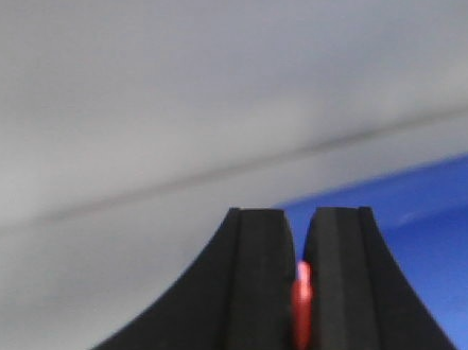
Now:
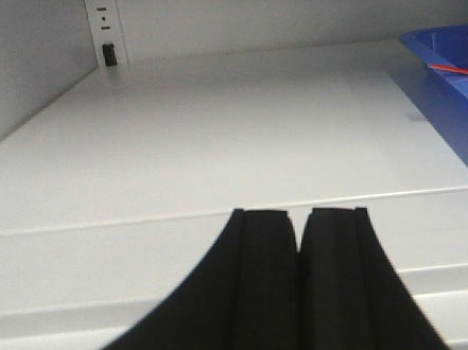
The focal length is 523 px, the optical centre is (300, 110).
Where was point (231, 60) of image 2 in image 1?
[51, 238]
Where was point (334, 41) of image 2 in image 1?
[180, 180]
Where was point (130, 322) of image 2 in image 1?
out of view
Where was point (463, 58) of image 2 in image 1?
hidden
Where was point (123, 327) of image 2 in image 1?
out of view
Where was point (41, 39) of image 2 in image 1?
out of view
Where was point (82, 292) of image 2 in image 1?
out of view
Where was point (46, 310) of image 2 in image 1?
out of view
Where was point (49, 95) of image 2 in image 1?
out of view
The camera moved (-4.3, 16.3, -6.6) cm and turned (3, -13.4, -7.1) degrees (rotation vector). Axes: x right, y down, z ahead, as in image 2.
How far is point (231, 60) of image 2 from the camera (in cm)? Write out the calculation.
Match in image 1: (51, 238)
Lens distortion: small
Without the rotation = (51, 238) rotated by (-3, 13.4, 7.1) degrees = (172, 233)
Parallax in y = 233 - 60 = 173 px
Pixels from centre = 233 - 110 = 123 px
Depth = (focal length * move down - pixels from centre * move ahead) / parallax = (523 * 16.3 - 123 * (-6.6)) / 173 = (8524.9 - (-811.8)) / 173 = 9336.7 / 173 = 54.0 cm
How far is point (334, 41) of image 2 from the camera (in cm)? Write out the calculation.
Match in image 1: (180, 180)
Lens distortion: small
Without the rotation = (180, 180) rotated by (-3, 13.4, 7.1) degrees = (294, 198)
Parallax in y = 198 - 41 = 157 px
Pixels from centre = 198 - 110 = 88 px
Depth = (focal length * move down - pixels from centre * move ahead) / parallax = (523 * 16.3 - 88 * (-6.6)) / 157 = (8524.9 - (-580.8)) / 157 = 9105.7 / 157 = 58.0 cm
